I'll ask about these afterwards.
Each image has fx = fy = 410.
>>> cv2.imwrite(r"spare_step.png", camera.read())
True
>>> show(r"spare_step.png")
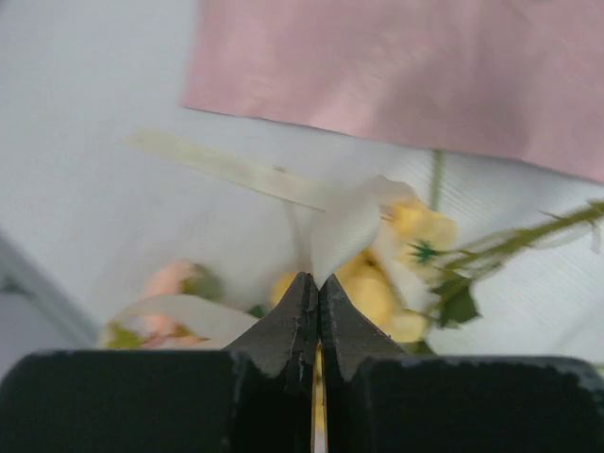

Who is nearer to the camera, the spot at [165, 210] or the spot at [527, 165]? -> The spot at [527, 165]
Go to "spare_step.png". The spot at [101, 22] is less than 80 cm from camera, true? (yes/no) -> Yes
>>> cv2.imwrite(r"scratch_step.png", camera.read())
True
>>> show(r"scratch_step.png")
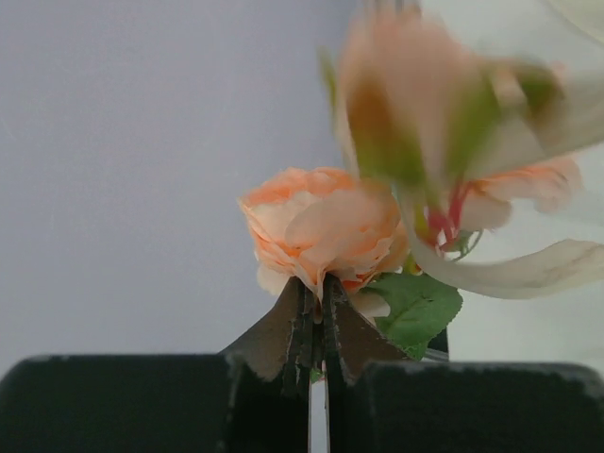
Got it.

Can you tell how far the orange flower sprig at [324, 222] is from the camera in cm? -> 12 cm
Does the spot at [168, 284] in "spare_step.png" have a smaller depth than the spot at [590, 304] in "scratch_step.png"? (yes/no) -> No
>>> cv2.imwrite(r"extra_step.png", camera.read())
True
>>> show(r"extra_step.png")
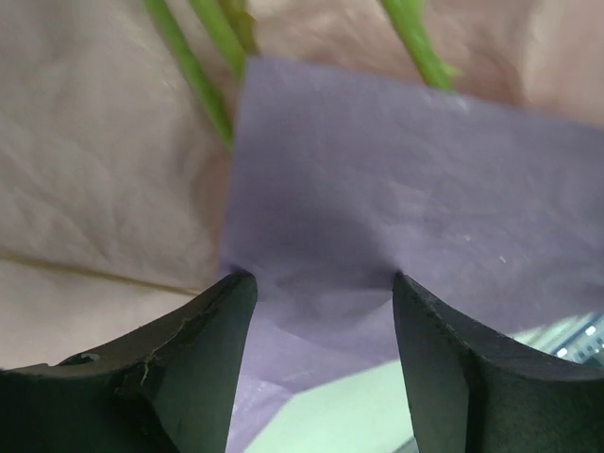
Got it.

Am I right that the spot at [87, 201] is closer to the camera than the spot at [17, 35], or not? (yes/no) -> No
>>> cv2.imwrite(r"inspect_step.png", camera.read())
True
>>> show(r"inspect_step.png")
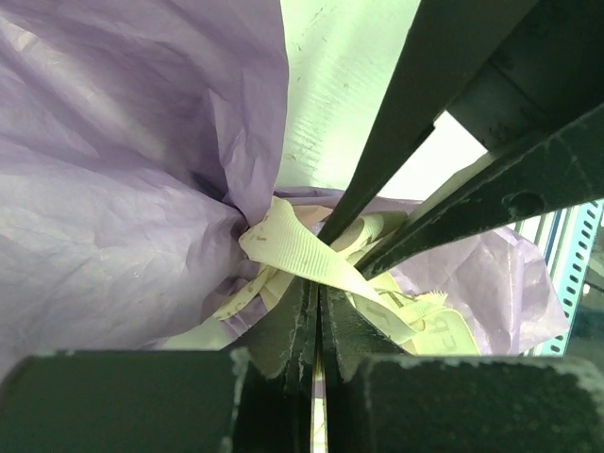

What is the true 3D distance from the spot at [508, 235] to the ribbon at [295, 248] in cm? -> 17 cm
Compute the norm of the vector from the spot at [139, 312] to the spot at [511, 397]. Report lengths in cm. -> 12 cm
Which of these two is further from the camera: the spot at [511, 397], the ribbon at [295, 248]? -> The ribbon at [295, 248]
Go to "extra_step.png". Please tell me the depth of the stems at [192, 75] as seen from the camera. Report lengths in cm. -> 12 cm
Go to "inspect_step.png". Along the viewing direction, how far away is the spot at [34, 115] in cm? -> 13 cm
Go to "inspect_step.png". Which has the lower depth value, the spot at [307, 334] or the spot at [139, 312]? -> The spot at [307, 334]
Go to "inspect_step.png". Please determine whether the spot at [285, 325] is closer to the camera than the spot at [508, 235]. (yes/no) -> Yes
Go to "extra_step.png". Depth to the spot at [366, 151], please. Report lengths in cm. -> 14 cm
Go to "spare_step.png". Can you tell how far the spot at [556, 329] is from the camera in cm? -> 35 cm
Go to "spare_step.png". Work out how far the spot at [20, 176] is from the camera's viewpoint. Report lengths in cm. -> 46 cm
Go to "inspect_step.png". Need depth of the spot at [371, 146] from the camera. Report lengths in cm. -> 13 cm
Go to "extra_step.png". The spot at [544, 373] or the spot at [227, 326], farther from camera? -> The spot at [227, 326]
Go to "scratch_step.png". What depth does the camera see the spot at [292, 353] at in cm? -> 8 cm
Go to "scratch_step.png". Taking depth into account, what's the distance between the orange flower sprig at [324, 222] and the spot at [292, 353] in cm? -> 5 cm
